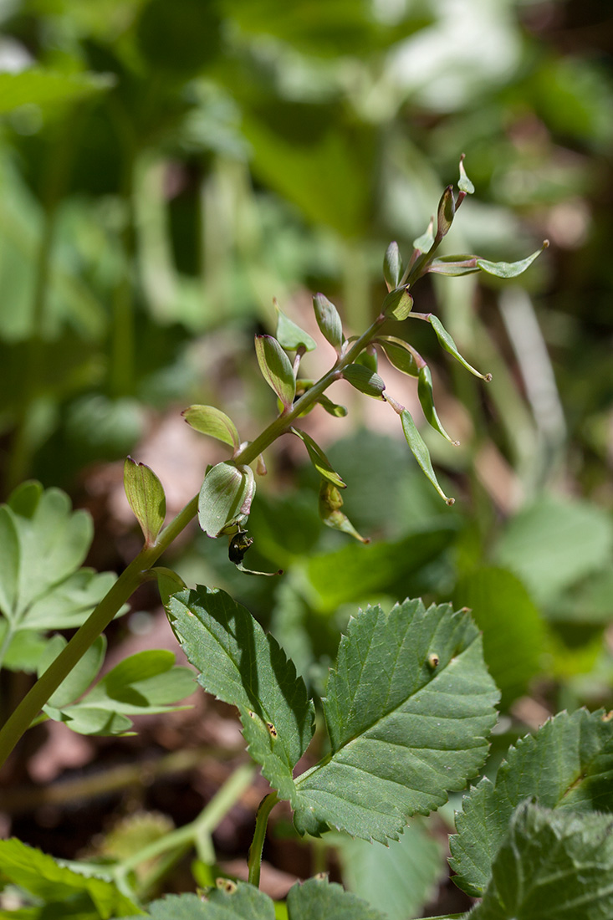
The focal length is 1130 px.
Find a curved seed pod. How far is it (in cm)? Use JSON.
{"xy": [421, 452], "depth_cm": 20.3}
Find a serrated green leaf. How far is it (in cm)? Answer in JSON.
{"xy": [398, 720], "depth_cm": 22.3}
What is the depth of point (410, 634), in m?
0.23
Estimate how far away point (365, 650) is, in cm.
22.1
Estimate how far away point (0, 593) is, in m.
0.25
